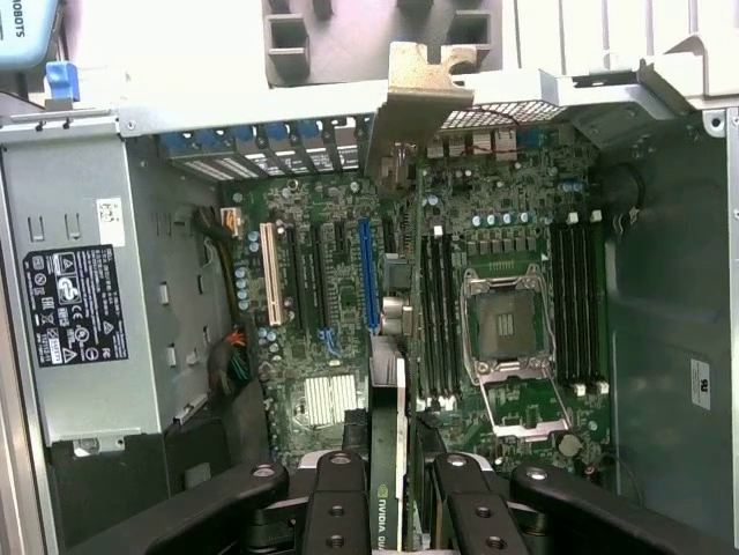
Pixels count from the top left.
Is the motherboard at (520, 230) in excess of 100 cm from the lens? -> no
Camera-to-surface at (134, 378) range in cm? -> 25 cm
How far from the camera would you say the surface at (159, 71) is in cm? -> 40 cm
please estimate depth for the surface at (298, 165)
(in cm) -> 35 cm
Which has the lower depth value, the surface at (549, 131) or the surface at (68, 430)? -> the surface at (68, 430)
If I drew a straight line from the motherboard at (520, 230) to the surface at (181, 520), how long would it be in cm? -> 36 cm
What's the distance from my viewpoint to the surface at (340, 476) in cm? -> 10 cm
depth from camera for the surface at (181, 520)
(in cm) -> 8 cm
